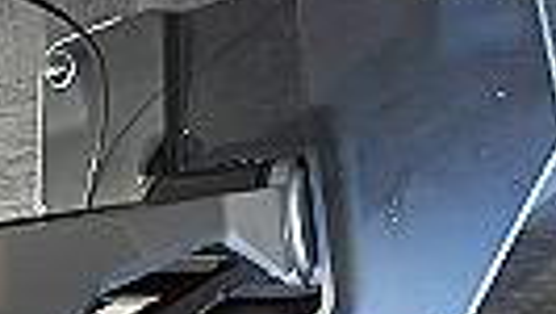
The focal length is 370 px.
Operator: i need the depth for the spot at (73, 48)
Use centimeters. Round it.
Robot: 54 centimeters.
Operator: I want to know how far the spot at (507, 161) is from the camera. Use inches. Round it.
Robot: 14 inches.
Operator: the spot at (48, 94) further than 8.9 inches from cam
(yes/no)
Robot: Yes.
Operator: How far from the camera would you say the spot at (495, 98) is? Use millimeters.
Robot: 374 millimeters.
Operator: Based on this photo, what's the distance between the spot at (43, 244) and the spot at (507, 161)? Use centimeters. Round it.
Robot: 39 centimeters.
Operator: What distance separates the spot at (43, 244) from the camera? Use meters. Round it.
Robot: 0.11 meters.
